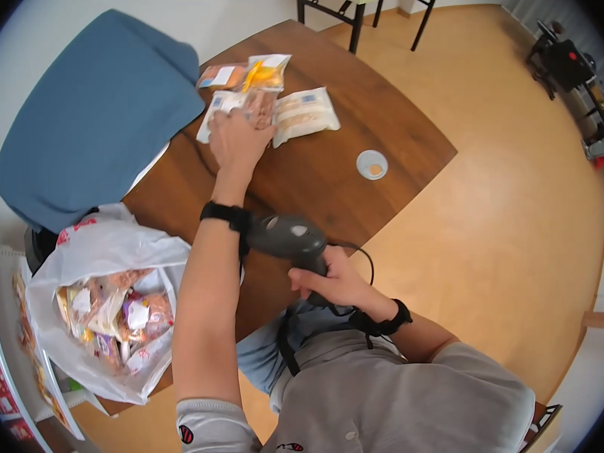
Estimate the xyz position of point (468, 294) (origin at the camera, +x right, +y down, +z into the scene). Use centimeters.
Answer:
(101.6, 41.5, 109.5)

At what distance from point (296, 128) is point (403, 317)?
37.5 centimetres

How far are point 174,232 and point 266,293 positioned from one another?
0.695ft

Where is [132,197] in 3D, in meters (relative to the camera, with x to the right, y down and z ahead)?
(-0.378, -0.063, 0.411)

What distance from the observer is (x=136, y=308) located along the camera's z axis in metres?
0.327

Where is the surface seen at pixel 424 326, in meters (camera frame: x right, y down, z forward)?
(0.208, 0.170, 0.326)

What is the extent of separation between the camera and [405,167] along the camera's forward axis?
1.338 ft

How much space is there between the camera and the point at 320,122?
387 millimetres

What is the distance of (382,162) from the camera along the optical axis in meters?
0.406

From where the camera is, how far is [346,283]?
12.15 inches

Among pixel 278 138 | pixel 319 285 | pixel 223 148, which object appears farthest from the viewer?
pixel 278 138

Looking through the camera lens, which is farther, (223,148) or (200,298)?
(223,148)

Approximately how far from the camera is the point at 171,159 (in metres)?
0.422

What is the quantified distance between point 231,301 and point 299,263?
105 millimetres

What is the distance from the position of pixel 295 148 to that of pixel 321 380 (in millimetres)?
413

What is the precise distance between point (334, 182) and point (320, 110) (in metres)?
0.138

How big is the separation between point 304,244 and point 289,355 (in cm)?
24.2

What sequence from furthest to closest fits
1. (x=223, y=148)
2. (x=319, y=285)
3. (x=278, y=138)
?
(x=278, y=138) → (x=223, y=148) → (x=319, y=285)

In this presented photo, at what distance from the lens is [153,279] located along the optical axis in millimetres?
378

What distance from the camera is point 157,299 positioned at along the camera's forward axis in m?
0.356

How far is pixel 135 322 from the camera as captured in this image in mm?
318

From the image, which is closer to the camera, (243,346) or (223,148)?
(223,148)

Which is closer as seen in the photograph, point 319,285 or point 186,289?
point 186,289
